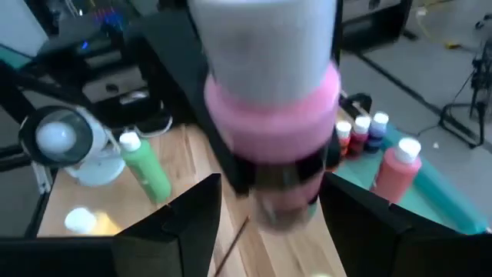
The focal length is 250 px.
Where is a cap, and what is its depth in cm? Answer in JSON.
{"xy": [409, 147], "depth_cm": 34.3}
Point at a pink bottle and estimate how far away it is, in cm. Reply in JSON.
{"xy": [400, 165], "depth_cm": 35.2}
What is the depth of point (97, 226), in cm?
32.0
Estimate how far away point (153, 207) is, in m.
0.50
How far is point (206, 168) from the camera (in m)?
0.56
